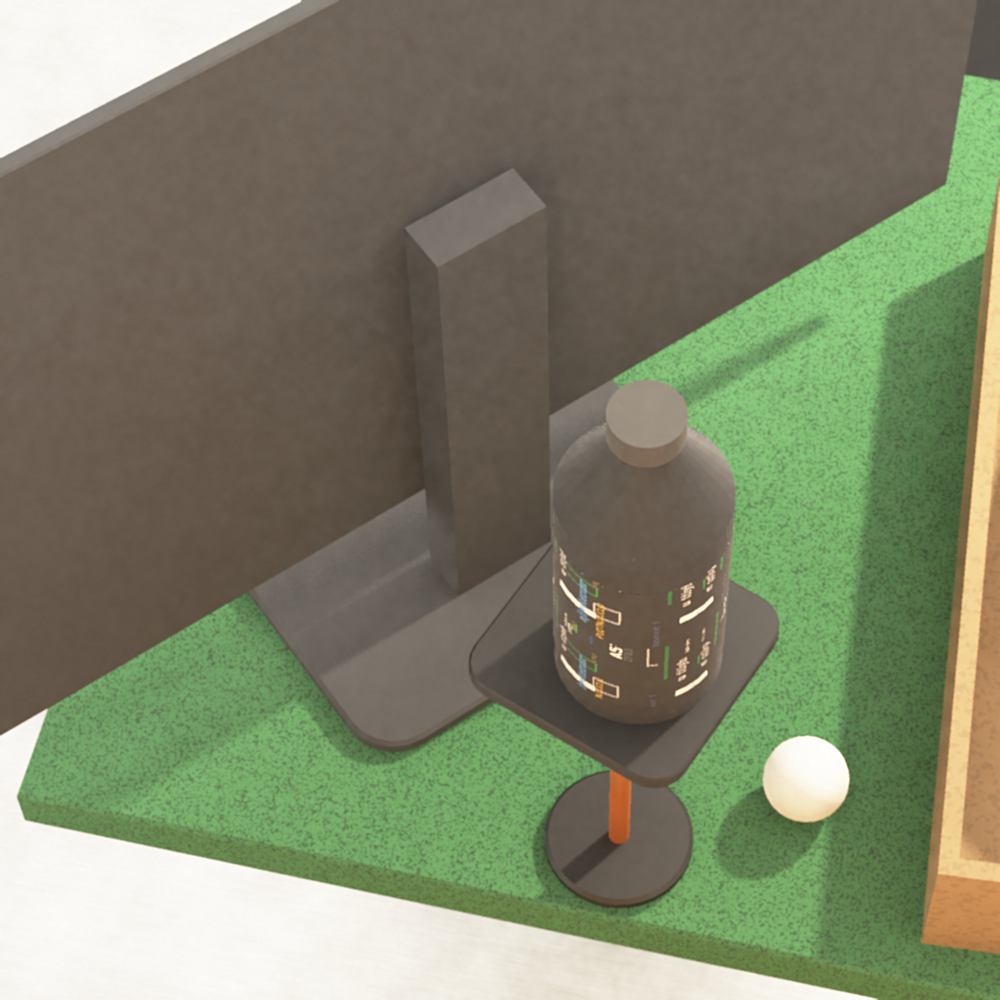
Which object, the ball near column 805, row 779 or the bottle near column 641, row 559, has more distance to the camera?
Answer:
the ball
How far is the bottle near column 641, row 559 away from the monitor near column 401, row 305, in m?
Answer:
approx. 0.23 m
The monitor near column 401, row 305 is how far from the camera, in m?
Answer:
approx. 1.29 m
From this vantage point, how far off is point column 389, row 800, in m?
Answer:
approx. 1.41 m
